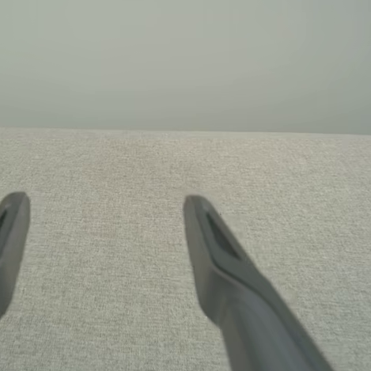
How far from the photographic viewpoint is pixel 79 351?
8.45 inches

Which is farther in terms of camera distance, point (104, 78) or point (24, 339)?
point (104, 78)

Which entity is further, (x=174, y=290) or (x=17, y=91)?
(x=17, y=91)

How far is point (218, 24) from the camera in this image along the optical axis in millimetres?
582

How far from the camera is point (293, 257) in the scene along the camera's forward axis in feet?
0.980

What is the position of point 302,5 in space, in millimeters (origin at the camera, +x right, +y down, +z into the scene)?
(159, -251, 575)

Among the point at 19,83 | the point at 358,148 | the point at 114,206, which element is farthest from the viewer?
the point at 19,83

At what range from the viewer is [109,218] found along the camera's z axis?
30.5cm

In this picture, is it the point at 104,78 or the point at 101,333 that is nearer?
the point at 101,333

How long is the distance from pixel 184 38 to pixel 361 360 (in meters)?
0.481

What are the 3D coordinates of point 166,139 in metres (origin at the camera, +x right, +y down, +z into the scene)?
(-0.021, -0.051, 0.435)

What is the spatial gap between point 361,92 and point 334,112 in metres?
0.046

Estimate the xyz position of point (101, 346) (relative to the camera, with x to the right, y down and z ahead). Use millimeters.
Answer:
(-47, 92, 219)

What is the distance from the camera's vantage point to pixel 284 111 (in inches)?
26.46

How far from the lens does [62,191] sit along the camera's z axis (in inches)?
12.83

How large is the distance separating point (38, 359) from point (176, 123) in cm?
51.3

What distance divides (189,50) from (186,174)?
11.86 inches

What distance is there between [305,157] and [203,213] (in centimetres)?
34.4

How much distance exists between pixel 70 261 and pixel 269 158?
234 millimetres

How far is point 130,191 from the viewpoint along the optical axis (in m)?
0.338

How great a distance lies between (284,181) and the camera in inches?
15.03

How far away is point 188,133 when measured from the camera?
45.5 cm

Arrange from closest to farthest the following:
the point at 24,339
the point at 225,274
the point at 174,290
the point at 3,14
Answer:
the point at 225,274 < the point at 24,339 < the point at 174,290 < the point at 3,14
